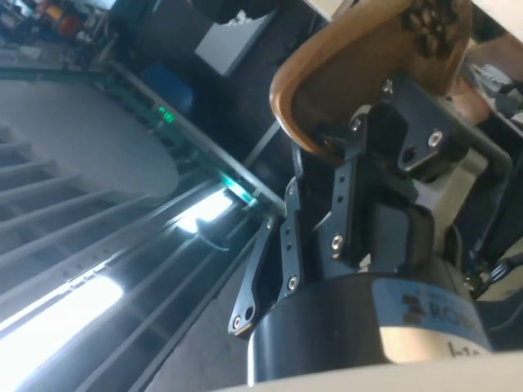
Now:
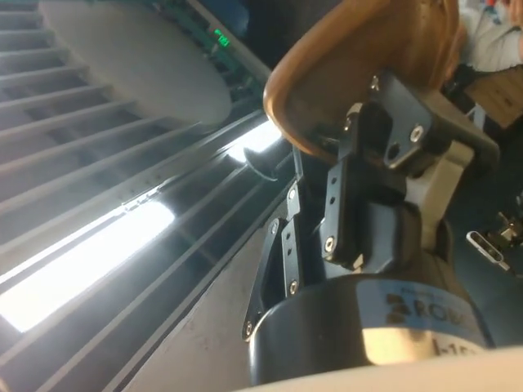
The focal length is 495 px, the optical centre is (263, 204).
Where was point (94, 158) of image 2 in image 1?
[36, 236]
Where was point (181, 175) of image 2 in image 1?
[129, 248]
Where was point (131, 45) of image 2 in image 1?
[75, 122]
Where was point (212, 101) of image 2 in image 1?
[159, 174]
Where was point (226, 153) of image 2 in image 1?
[176, 225]
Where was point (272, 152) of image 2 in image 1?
[222, 221]
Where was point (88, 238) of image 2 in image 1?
[30, 320]
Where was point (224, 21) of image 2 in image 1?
[168, 99]
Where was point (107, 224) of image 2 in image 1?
[51, 304]
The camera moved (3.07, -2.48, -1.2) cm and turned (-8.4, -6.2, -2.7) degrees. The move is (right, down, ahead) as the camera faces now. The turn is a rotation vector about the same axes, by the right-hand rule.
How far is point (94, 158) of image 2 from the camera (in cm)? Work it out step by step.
Match in image 1: (36, 236)
Lens distortion: small
Without the rotation = (36, 236) rotated by (8.4, 6.2, 2.7) degrees = (98, 154)
Disparity in x = 98 - 94 = 4 px, too small to triangulate
Estimated depth: about 271.9 cm
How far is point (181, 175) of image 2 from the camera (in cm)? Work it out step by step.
Match in image 1: (129, 248)
Lens distortion: small
Without the rotation = (129, 248) rotated by (8.4, 6.2, 2.7) degrees = (185, 170)
Disparity in y = 170 - 175 = -5 px, too small to triangulate
Estimated depth: about 284.2 cm
